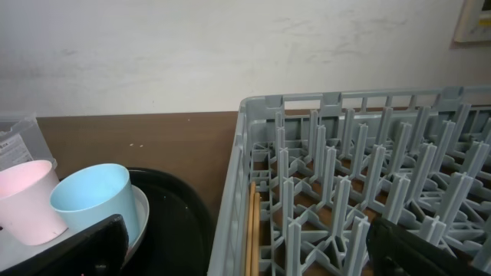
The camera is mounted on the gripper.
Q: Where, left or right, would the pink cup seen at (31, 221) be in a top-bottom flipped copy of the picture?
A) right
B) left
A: B
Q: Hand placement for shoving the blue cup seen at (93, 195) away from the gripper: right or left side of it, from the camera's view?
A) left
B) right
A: B
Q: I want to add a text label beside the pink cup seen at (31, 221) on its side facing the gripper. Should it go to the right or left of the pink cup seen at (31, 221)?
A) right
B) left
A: A
